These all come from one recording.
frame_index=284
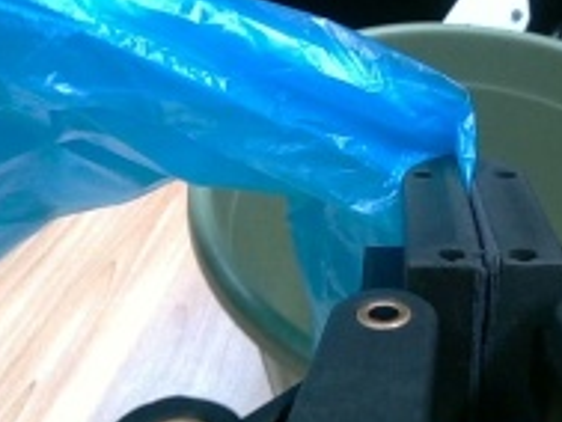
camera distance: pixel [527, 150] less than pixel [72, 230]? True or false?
true
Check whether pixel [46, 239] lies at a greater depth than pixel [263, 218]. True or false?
true
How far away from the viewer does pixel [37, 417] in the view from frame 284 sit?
roughly 40.2cm
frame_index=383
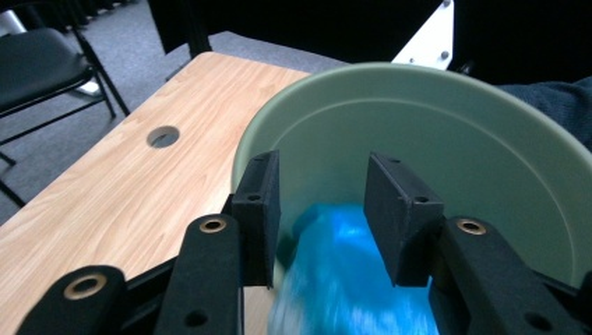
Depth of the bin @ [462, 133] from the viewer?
roughly 25.4cm
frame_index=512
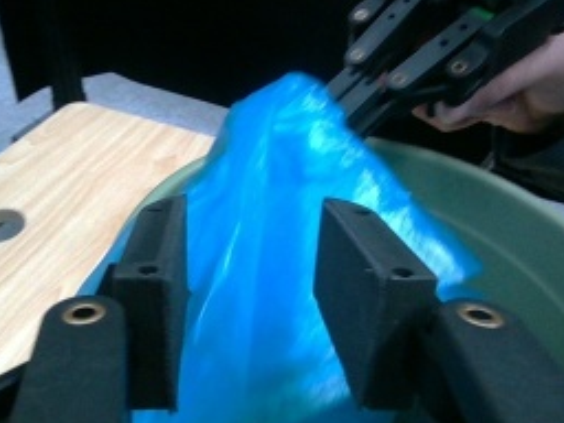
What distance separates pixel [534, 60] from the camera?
roughly 23.7cm
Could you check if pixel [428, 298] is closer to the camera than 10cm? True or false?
true
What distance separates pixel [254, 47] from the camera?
roughly 130.1cm
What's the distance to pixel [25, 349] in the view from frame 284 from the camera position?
roughly 43.7cm
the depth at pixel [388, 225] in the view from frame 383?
roughly 8.6cm
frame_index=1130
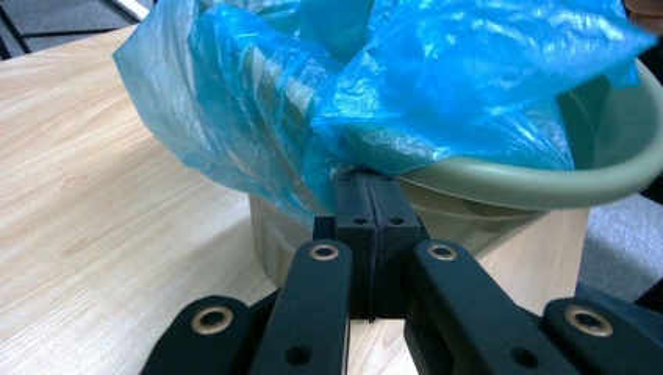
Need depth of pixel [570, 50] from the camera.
roughly 11.0cm
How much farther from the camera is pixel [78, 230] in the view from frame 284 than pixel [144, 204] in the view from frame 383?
11.9cm
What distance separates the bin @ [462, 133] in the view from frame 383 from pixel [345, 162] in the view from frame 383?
roughly 10.1cm
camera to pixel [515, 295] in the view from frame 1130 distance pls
roughly 30.3cm
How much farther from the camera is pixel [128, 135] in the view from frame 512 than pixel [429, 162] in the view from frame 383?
31.9cm
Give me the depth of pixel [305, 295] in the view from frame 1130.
roughly 6.0cm
